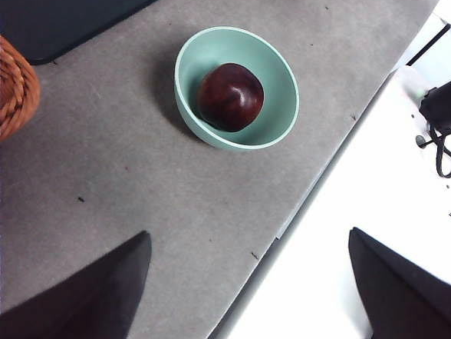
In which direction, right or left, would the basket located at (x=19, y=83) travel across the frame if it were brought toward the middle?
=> right
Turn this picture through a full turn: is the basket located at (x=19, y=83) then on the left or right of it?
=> left
